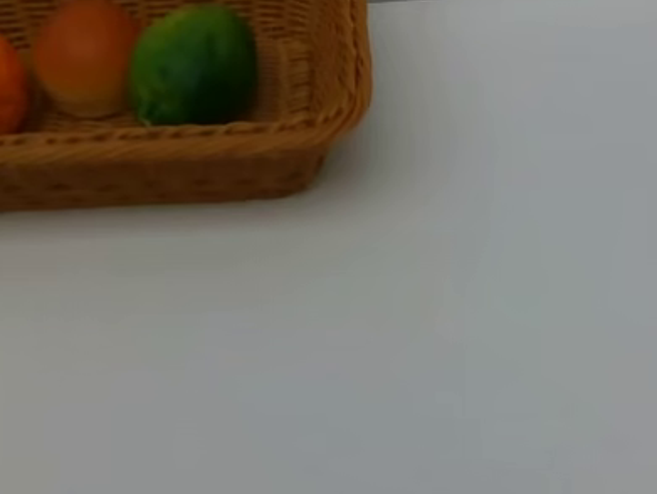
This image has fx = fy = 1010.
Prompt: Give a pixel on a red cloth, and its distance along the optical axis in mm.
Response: Not in this picture

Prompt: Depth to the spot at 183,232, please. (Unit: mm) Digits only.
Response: 538

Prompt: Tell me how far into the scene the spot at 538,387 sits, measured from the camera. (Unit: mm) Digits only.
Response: 451

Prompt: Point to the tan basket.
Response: 293,153

